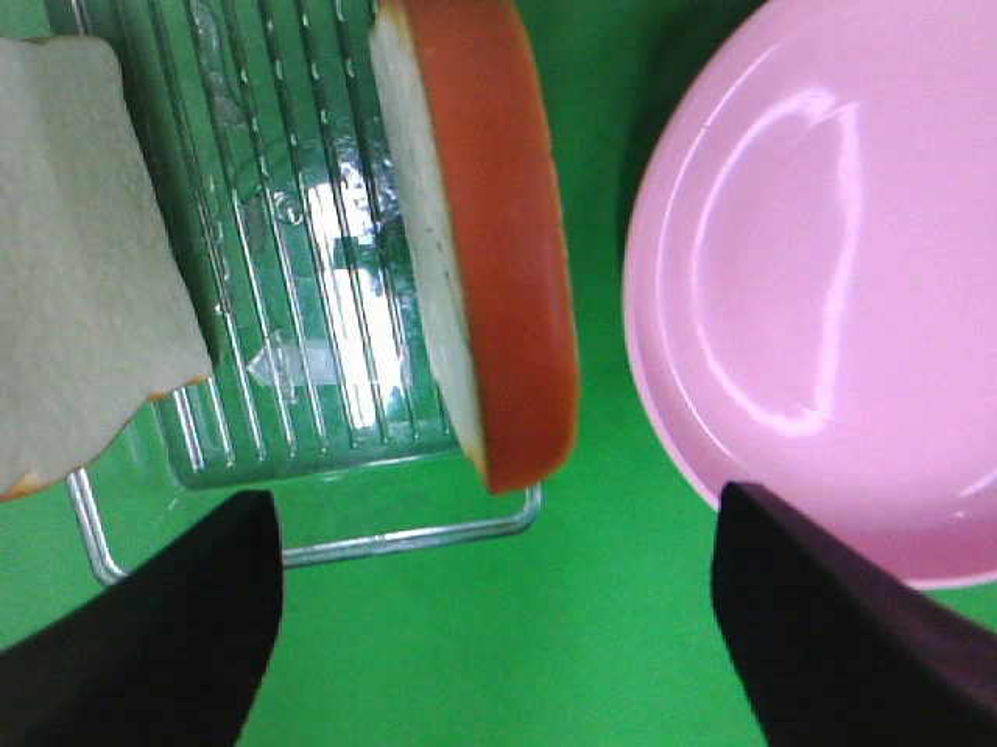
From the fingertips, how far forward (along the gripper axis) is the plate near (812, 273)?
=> 5.8 inches
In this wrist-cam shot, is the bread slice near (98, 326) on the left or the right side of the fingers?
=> left
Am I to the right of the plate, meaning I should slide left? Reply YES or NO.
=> NO
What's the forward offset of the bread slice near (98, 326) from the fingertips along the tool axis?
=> 3.4 inches
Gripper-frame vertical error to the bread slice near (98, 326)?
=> up: 0.2 inches
